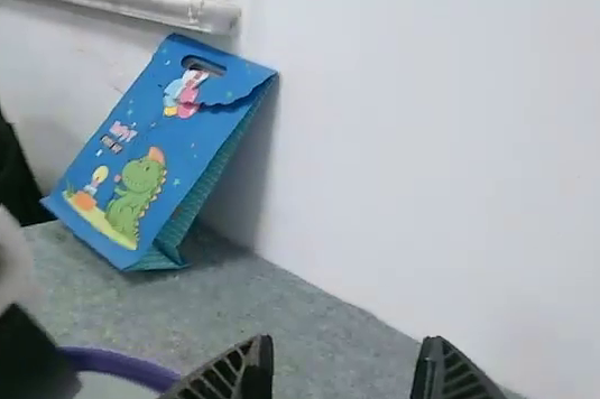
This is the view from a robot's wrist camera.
length of the blue gift bag at pixel [162, 149]: 10 in
the blue gift bag at pixel [162, 149] depth: 22 in
